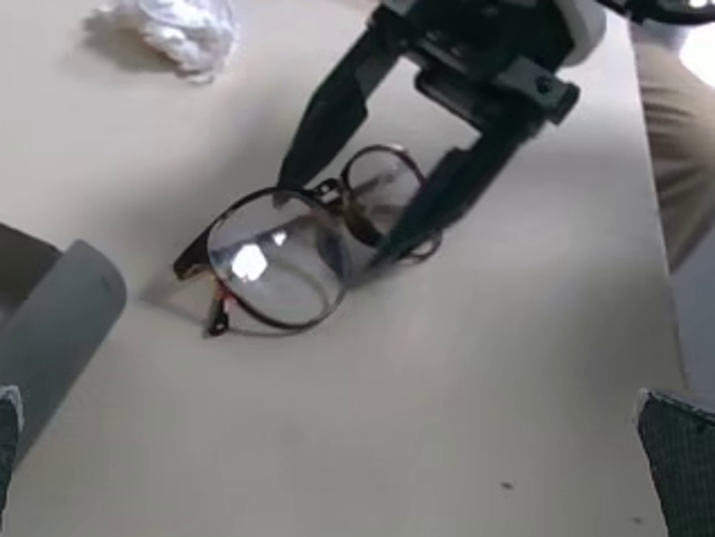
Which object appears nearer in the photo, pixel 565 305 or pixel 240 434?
pixel 240 434

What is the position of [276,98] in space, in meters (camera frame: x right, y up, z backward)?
(-0.038, 0.079, -0.419)

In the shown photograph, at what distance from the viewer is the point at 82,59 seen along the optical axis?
1.347ft

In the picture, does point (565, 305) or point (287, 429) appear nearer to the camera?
point (287, 429)

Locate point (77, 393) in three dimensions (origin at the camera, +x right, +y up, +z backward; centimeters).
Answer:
(-7.7, -3.5, -23.8)

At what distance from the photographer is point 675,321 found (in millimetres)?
337

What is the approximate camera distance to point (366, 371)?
274 millimetres

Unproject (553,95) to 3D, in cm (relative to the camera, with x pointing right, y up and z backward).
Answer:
(6.2, 5.5, -30.0)

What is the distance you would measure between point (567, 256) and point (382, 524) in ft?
0.547

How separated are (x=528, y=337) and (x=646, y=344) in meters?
0.045

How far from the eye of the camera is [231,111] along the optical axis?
1.307 feet

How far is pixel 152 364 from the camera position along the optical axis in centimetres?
25.4

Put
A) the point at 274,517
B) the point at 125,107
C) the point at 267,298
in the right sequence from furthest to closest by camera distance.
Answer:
the point at 125,107
the point at 267,298
the point at 274,517

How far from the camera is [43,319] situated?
0.684 ft

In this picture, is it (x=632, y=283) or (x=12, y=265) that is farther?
(x=632, y=283)

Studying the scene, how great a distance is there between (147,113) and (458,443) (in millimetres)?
207

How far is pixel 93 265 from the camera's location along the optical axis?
0.753 feet

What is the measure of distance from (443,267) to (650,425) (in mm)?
227

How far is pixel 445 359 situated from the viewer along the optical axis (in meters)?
0.288

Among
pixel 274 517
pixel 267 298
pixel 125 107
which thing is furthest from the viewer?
pixel 125 107

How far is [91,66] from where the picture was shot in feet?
1.331

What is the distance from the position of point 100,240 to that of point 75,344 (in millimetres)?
89

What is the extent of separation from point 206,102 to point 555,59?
15.8 centimetres
